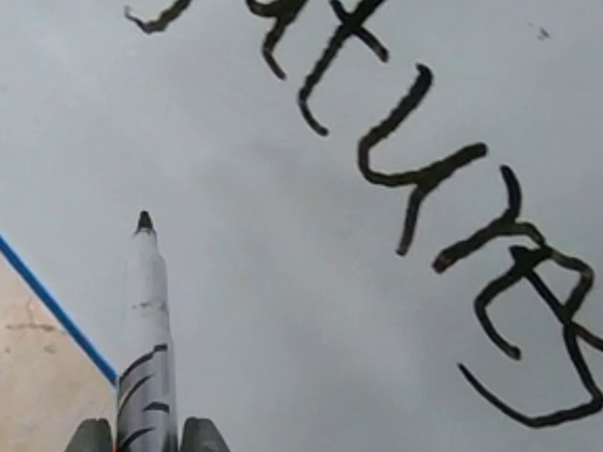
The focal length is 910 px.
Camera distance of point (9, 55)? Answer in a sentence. Relative to the camera, point (9, 55) sits at a depth of 248 mm.
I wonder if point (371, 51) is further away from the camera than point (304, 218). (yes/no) no
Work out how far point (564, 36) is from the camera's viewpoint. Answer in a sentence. From the lens, point (564, 36) is about 159 mm away.
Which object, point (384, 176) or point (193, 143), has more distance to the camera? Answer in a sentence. Looking at point (384, 176) and point (193, 143), the one further back is point (193, 143).
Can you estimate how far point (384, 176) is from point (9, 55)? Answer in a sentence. Point (9, 55) and point (384, 176) are 119 mm apart.
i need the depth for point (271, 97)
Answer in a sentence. Point (271, 97) is at a depth of 200 mm.
